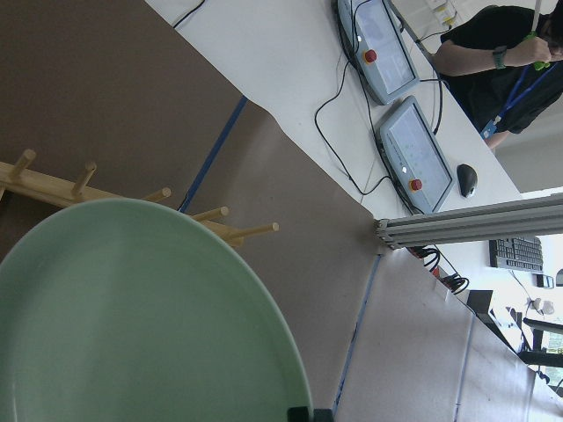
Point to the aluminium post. x=475, y=224
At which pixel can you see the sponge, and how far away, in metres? The camera can't see the sponge from here.
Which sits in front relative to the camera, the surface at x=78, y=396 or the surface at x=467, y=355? the surface at x=78, y=396
